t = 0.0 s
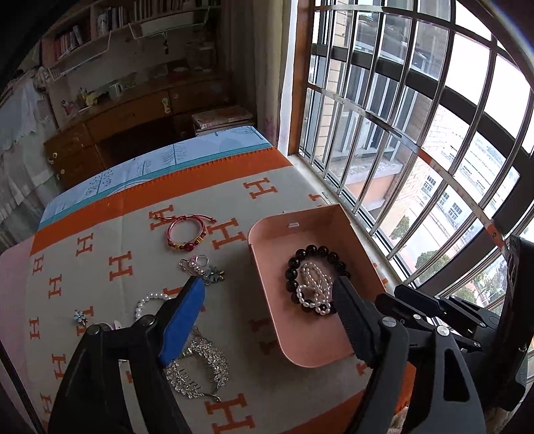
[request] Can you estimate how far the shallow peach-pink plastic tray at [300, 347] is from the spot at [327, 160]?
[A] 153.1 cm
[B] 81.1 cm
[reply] [B] 81.1 cm
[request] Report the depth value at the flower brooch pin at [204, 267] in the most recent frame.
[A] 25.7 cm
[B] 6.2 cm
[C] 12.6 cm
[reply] [A] 25.7 cm
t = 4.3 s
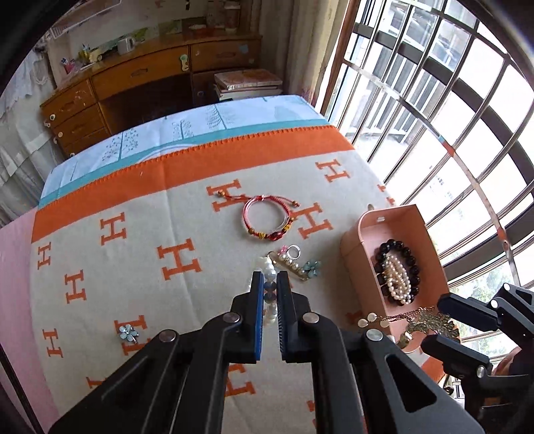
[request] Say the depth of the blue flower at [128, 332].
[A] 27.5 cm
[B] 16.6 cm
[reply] [B] 16.6 cm
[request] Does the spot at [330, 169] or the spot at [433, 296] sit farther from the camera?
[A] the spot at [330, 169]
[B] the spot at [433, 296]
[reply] [A] the spot at [330, 169]
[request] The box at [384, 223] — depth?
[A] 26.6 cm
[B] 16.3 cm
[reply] [A] 26.6 cm
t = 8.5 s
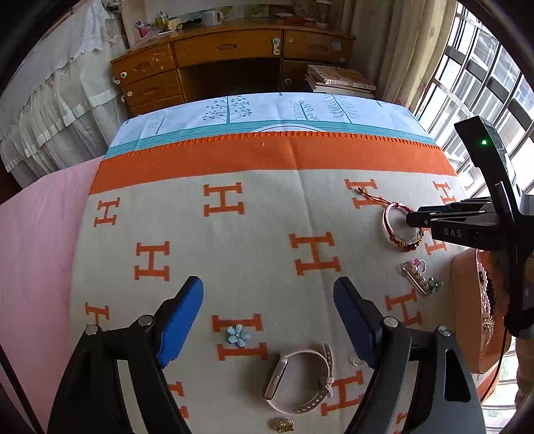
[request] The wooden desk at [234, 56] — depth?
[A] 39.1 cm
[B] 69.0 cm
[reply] [B] 69.0 cm
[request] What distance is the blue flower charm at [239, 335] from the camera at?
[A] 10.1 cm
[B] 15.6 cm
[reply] [B] 15.6 cm
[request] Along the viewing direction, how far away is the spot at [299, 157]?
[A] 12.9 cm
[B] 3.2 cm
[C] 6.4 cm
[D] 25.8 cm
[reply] [D] 25.8 cm
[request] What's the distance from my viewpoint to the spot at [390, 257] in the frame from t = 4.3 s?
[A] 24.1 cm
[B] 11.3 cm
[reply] [A] 24.1 cm
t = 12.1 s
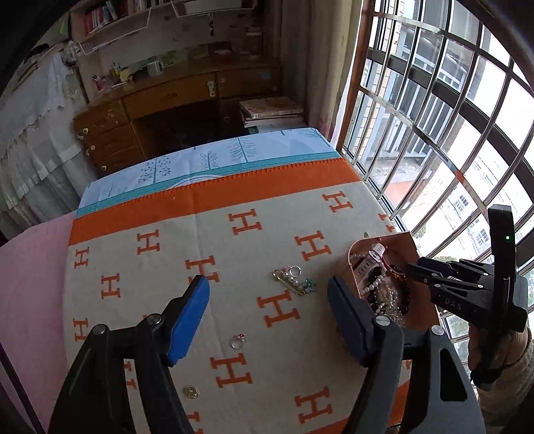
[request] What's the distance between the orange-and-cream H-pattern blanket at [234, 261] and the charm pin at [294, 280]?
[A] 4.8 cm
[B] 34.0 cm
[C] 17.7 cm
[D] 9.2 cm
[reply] [D] 9.2 cm
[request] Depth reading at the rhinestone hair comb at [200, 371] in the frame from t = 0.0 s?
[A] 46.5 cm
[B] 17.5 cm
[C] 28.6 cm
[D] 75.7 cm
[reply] [B] 17.5 cm
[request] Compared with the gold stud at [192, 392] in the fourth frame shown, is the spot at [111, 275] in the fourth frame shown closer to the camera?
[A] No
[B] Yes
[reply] [A] No
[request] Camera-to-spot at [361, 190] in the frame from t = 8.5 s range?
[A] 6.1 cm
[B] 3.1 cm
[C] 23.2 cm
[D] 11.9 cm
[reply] [C] 23.2 cm
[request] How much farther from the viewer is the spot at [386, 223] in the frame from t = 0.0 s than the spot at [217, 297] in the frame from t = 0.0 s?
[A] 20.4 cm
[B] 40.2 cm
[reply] [B] 40.2 cm
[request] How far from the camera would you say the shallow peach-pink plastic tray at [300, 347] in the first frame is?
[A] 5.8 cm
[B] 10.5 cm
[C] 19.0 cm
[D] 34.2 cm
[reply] [C] 19.0 cm
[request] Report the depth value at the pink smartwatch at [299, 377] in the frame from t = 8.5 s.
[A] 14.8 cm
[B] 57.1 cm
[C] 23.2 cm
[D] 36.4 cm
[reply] [A] 14.8 cm
